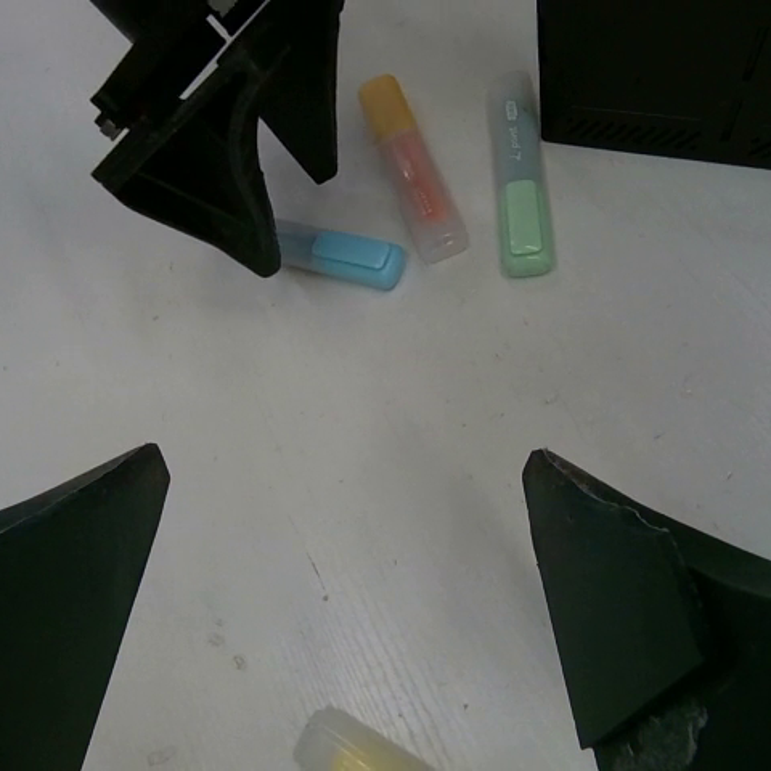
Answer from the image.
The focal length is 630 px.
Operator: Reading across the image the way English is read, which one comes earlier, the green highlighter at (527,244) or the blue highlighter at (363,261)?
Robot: The blue highlighter
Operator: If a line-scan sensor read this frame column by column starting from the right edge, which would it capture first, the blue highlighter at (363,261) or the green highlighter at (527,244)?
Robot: The green highlighter
